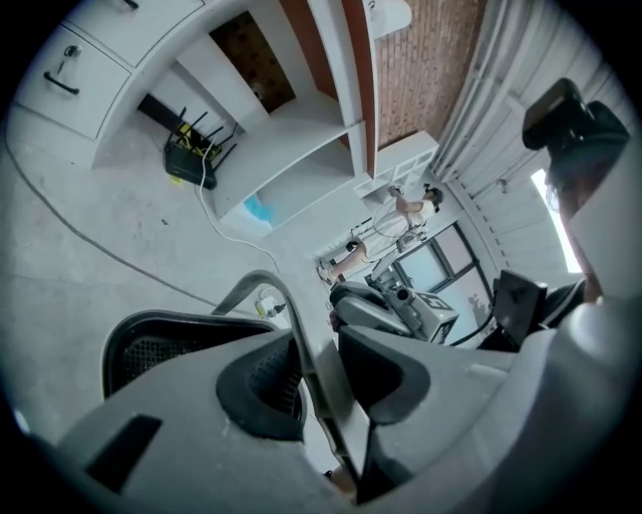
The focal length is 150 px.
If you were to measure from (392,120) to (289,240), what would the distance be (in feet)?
5.162

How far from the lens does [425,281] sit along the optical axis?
2619 mm

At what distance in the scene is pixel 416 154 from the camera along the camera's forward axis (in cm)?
130.3

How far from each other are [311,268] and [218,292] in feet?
3.663

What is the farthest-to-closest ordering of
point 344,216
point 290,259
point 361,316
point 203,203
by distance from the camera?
point 344,216 > point 290,259 > point 203,203 > point 361,316

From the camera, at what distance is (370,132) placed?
488 millimetres

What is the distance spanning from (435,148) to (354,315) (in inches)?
84.56

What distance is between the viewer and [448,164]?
1879 millimetres

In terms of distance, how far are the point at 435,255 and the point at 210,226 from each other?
11.308 ft

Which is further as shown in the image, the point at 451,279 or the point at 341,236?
the point at 451,279

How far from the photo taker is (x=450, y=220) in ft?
7.693

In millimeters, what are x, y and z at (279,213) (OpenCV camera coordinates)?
(-252, -249, 882)

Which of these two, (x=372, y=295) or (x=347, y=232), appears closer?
(x=372, y=295)

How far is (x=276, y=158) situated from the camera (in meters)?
0.545

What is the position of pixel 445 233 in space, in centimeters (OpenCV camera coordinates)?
(254.9, -42.8, 256.9)

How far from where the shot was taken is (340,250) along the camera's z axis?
2027 mm

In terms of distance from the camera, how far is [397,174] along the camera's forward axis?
1519 mm
